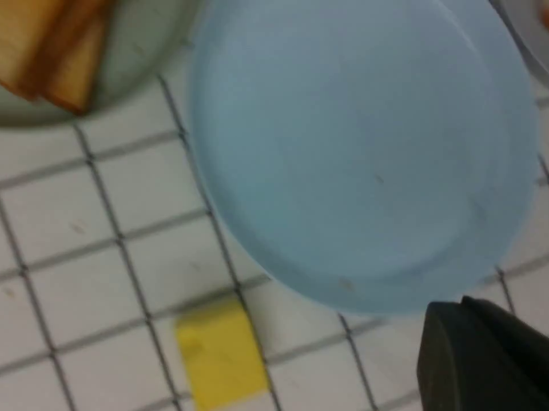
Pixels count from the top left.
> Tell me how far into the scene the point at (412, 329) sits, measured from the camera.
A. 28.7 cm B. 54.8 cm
A. 28.7 cm
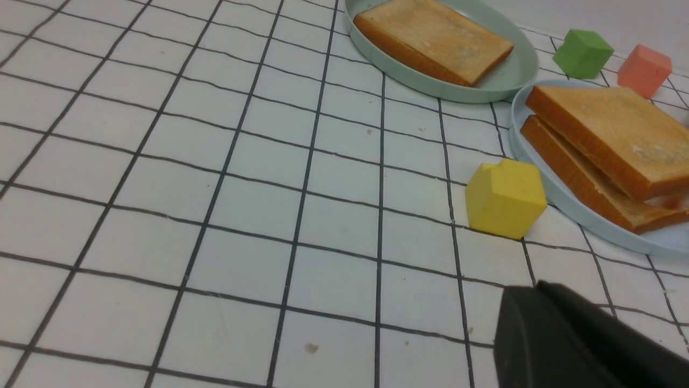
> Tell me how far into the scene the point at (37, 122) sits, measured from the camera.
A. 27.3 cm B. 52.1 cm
A. 27.3 cm
